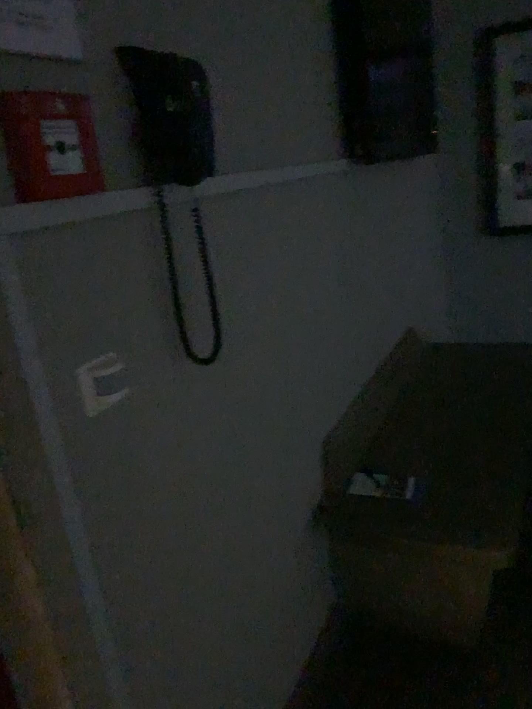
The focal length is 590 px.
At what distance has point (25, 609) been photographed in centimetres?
79

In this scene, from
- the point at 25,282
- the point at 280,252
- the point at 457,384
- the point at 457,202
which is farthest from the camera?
the point at 457,202

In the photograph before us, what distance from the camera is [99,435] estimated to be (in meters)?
0.93

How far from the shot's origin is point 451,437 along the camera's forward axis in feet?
6.65

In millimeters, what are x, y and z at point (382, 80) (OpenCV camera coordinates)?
(469, -1063, 2346)

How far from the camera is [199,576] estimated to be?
1214 mm

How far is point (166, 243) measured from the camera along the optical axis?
1022 mm

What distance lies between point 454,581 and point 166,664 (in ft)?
3.25

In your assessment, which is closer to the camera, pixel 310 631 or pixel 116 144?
pixel 116 144

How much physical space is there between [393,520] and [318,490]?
299mm

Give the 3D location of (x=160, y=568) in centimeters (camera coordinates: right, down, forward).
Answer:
(-19, 41, 110)

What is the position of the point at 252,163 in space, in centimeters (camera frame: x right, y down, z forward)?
(-3, -45, 145)

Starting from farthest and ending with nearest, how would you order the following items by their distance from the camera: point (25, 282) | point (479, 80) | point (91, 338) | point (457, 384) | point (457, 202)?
point (457, 202) > point (479, 80) > point (457, 384) > point (91, 338) > point (25, 282)

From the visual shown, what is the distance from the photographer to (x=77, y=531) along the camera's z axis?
0.80 metres

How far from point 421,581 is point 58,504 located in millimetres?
1308

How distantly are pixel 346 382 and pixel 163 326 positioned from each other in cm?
121

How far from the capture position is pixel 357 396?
2287mm

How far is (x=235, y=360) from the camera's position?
1352mm

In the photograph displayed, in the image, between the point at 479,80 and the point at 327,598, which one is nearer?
the point at 327,598

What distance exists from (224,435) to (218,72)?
2.64 ft

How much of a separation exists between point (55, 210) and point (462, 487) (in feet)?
4.59

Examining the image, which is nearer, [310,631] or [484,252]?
[310,631]

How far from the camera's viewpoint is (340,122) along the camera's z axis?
205 centimetres
